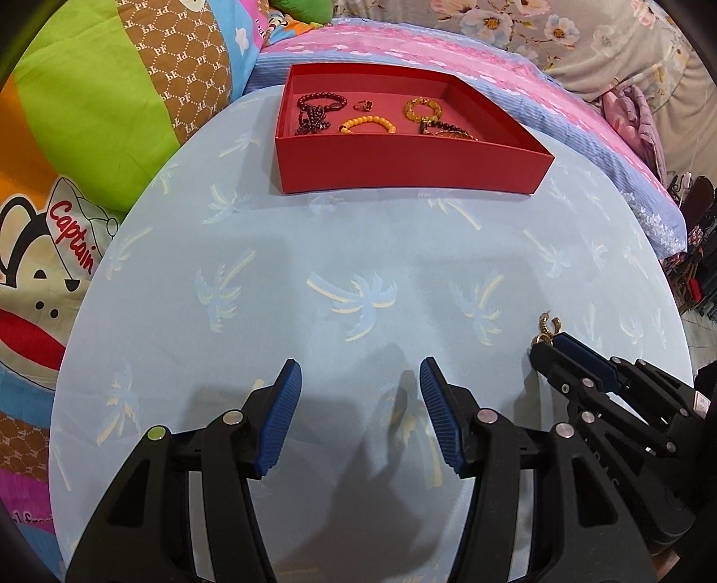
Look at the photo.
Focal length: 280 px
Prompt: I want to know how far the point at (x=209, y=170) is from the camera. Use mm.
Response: 207

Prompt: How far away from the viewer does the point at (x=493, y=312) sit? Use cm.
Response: 15.9

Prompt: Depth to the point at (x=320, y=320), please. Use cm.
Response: 14.8

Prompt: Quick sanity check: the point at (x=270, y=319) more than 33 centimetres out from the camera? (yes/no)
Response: no

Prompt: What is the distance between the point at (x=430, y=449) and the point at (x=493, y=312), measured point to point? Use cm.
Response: 9.1

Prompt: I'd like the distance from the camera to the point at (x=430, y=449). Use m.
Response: 0.118

